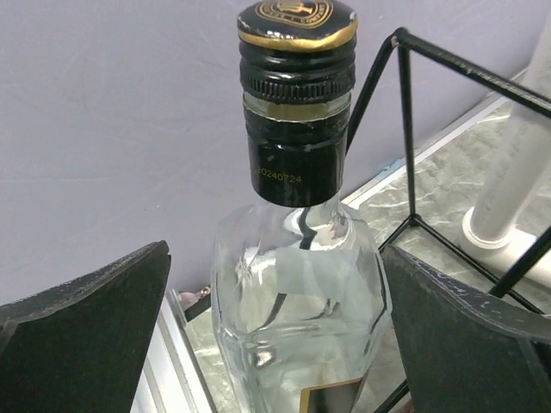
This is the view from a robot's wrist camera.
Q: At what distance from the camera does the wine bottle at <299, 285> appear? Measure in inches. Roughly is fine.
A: Roughly 5 in from the viewpoint.
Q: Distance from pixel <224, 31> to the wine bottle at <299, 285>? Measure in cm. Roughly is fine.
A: Straight line: 13 cm.
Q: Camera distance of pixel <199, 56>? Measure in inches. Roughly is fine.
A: Roughly 7 in.
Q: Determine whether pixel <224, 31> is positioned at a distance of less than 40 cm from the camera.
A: yes
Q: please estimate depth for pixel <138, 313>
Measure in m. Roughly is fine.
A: It's roughly 0.12 m from the lens.
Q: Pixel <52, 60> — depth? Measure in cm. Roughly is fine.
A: It's about 15 cm away.
